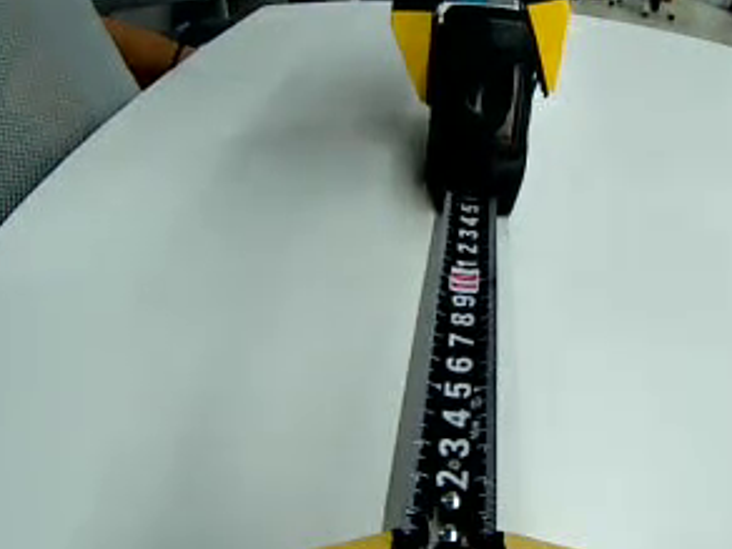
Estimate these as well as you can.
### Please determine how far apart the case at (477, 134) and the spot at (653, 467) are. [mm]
150 mm.

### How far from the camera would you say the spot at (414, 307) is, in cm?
20.0 cm.

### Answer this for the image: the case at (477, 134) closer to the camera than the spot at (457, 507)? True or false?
False.

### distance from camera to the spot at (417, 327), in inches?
7.3 in.

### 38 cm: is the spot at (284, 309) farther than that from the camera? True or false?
False.

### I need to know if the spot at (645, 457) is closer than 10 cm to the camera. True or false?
False.

